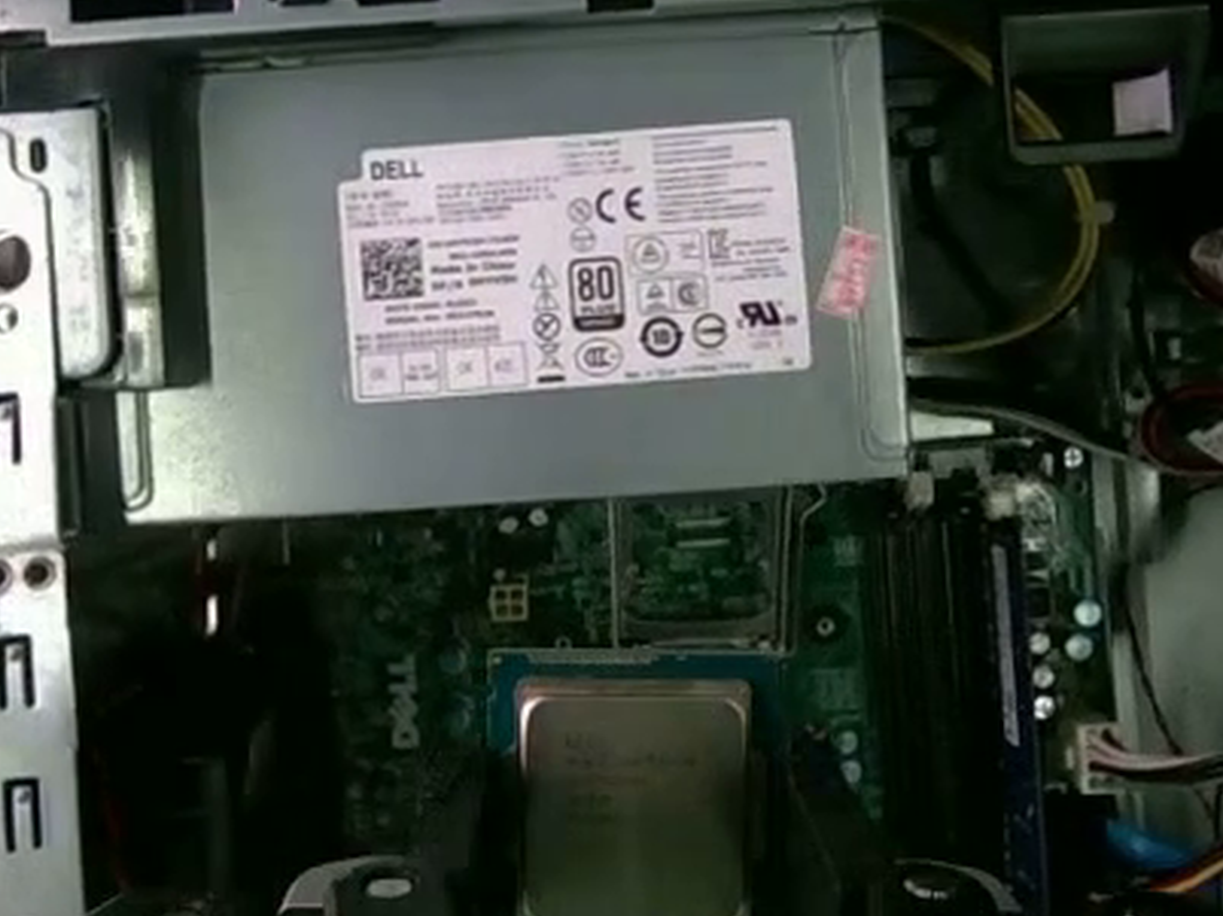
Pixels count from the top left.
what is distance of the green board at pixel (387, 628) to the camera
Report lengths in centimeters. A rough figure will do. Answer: Roughly 34 centimeters.
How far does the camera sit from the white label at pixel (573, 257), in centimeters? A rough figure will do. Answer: Roughly 20 centimeters.
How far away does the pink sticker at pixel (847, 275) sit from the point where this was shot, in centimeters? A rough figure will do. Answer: Roughly 20 centimeters.
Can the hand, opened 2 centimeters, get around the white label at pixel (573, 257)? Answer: No.
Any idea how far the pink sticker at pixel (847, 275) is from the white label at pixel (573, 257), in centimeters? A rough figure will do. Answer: Roughly 5 centimeters.
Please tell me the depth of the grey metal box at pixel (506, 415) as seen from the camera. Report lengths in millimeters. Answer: Roughly 203 millimeters.
